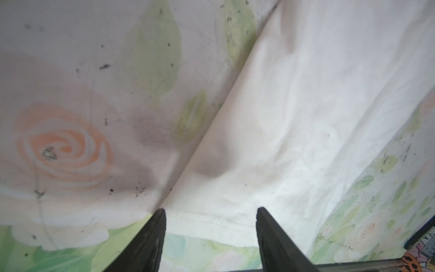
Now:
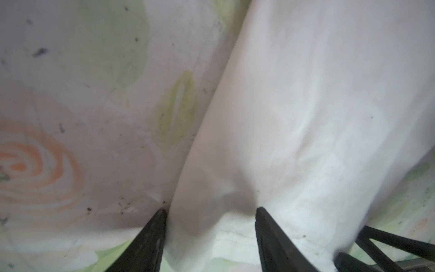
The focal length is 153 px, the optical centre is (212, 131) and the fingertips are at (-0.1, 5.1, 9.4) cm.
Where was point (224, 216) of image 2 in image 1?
[217, 203]
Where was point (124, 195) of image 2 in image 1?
[141, 180]
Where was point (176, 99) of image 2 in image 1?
[192, 109]
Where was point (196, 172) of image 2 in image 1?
[199, 165]
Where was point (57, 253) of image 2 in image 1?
[76, 228]
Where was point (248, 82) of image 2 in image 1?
[245, 101]
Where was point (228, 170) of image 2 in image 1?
[223, 166]
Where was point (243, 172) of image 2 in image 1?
[235, 168]
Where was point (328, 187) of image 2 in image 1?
[297, 187]
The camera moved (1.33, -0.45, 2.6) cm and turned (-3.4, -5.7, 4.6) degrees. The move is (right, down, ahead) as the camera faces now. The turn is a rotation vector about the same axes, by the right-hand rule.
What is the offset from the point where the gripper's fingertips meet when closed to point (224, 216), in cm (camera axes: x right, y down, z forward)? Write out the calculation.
In image 1: (217, 203)
Lens distortion: small
Corrected for the turn = (217, 203) rotated by (3.4, 5.7, -4.6) degrees = (237, 192)
Parallax in y = 192 - 216 = -24 px
Pixels from centre = 192 - 131 = 61 px
Depth = (focal length * move down - pixels from centre * move ahead) / parallax = (153 * (-0.45) - 61 * 2.6) / (-24) = (-68.85 - 158.6) / (-24) = -227.45 / (-24) = 9.5 cm
Right of the camera: about 0.8 cm
Down from the camera: about 5.0 cm
From the fingertips = (right, down, depth) - fingertips = (0.8, 5.0, 9.5) - (-0.1, 5.1, 9.4) = (0.9, -0.1, 0.1) cm
Between the fingers? yes
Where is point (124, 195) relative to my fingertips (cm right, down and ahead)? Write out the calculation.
In image 1: (141, 180)
Lens distortion: small
Corrected for the turn = (141, 180) rotated by (3.4, 5.7, -4.6) degrees = (163, 173)
Parallax in x = 163 - 124 = 39 px
Pixels from centre = 163 - 212 = -49 px
Depth = (focal length * move right - pixels from centre * move ahead) / parallax = (153 * 1.33 - (-49) * 2.6) / 39 = (203.49 - (-127.4)) / 39 = 330.89 / 39 = 8.5 cm
Right of the camera: about -4.9 cm
Down from the camera: about 3.3 cm
From the fingertips = (right, down, depth) - fingertips = (-4.9, 3.3, 8.5) - (-0.1, 5.1, 9.4) = (-4.8, -1.8, -0.9) cm
Between the fingers? no
